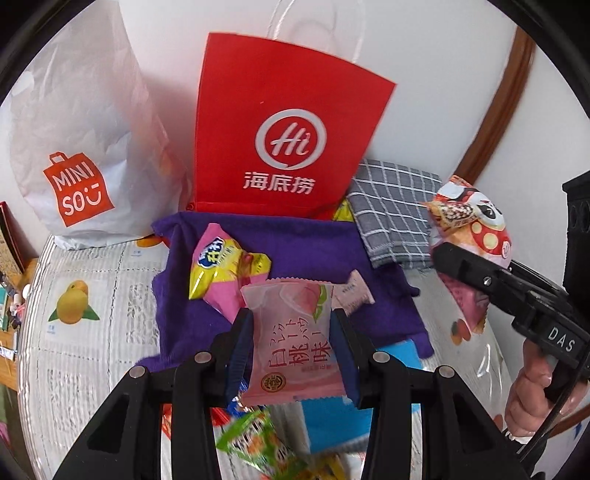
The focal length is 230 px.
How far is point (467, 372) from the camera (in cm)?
27.6
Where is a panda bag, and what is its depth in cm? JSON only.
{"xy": [476, 222], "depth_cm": 9.8}
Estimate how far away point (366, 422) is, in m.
0.159
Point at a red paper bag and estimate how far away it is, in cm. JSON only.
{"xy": [291, 129], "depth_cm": 23.2}
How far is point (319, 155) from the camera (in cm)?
26.9
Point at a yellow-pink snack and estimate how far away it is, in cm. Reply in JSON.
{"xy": [221, 266], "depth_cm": 22.5}
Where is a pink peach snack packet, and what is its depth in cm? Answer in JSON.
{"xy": [291, 355], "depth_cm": 11.3}
